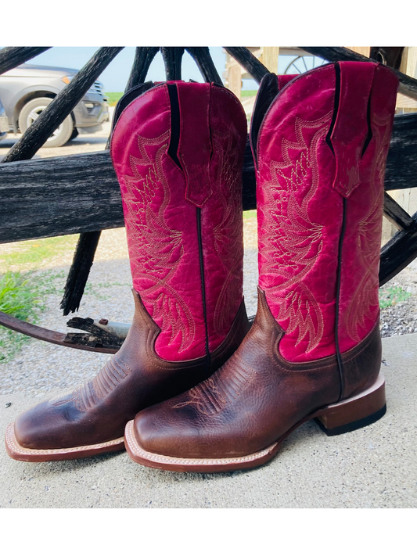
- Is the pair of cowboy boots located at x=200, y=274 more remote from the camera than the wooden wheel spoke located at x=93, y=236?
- No
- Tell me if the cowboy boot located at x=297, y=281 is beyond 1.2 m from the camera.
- No
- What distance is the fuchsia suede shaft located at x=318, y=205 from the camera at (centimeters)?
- Roughly 52.2 cm.
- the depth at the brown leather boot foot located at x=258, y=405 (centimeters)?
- About 55.9 cm.
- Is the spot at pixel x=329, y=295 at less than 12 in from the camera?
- No
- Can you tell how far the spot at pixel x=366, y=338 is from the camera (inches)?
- 23.0 in.
